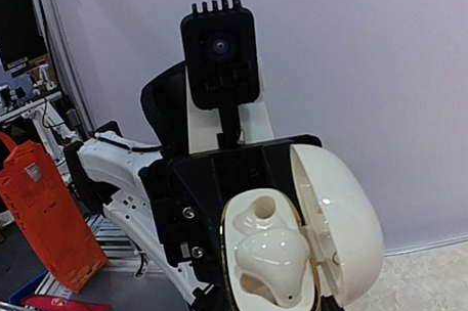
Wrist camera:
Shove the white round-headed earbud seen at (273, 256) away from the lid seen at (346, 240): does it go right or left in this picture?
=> left
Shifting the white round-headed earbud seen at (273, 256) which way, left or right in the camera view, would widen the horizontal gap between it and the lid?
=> left
